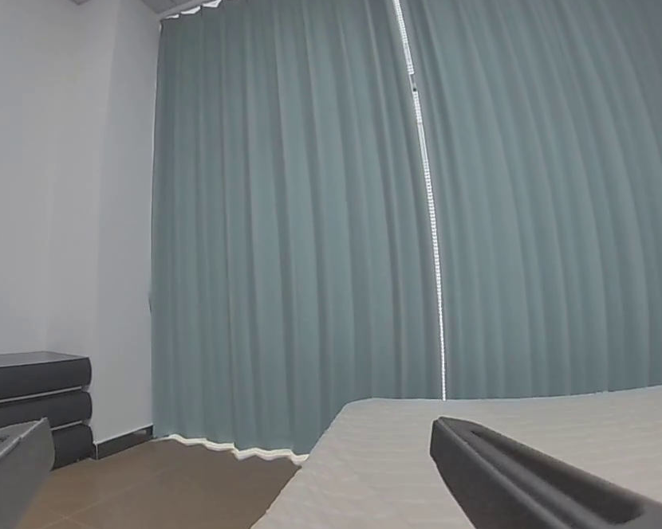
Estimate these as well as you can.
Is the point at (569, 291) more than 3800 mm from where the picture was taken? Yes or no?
no
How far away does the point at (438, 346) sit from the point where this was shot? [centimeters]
Somewhere near 197.3 cm.
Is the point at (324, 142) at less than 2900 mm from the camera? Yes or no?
yes
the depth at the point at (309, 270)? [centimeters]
Approximately 215.4 cm.
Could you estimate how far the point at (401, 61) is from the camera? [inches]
That's 82.2 in.
